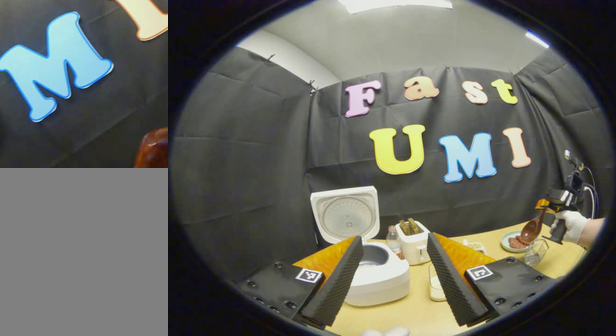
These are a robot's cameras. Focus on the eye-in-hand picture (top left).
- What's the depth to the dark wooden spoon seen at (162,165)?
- It's roughly 0.063 m from the lens.
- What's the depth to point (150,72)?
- It's roughly 0.558 m from the lens.
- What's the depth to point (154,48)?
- It's roughly 0.560 m from the lens.
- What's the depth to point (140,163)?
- It's roughly 0.069 m from the lens.
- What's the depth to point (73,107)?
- It's roughly 0.593 m from the lens.
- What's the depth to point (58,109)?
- It's roughly 0.600 m from the lens.
